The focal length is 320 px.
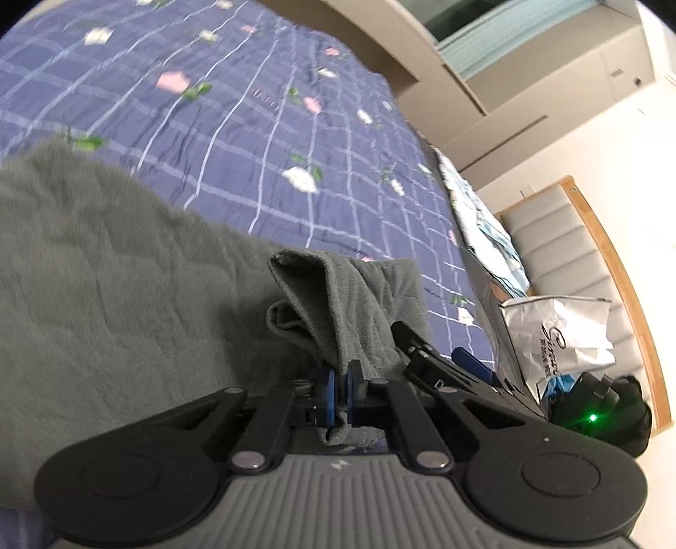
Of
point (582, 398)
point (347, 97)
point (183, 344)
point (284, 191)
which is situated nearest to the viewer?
point (582, 398)

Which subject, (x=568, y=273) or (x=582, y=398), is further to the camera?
(x=568, y=273)

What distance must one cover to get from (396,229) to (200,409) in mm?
430

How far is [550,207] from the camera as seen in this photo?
140.4cm

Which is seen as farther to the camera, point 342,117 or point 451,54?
point 451,54

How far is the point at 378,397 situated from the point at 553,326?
853 mm

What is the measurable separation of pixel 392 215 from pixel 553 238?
137.1 centimetres

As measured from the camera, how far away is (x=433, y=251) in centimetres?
54.0

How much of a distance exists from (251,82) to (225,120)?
0.145 meters

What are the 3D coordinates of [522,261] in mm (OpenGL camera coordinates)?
(972, 167, -1475)

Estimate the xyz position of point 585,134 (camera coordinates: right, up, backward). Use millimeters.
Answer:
(1692, 1098, -1464)

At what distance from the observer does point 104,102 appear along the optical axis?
7.71 inches

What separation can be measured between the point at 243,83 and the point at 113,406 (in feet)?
1.486

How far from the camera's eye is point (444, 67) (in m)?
1.282

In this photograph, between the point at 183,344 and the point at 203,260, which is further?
the point at 203,260

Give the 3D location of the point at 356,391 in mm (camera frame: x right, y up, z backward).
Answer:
(6, -36, -109)

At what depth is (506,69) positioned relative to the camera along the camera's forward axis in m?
1.461

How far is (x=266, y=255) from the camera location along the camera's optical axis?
25.5 cm

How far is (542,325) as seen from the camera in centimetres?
74.9

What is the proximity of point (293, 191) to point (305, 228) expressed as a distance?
52 millimetres

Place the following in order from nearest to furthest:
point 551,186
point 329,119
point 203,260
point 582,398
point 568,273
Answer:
point 582,398 < point 203,260 < point 329,119 < point 568,273 < point 551,186

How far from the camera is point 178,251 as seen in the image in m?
0.197

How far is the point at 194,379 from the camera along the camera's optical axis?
0.173 m
